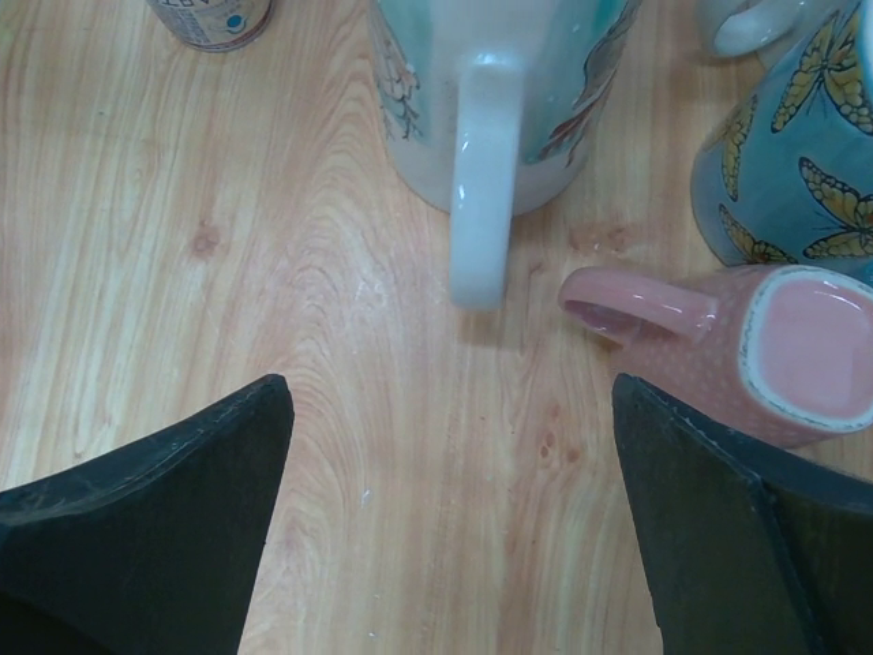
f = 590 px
Of the pale handle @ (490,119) and the pink mug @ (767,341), how many sit further right in the photo than the pink mug: none or one? -> none
One person says the pale handle is left of the pink mug in the camera view; another says right. Which word did the correct person use: right or left? -> left
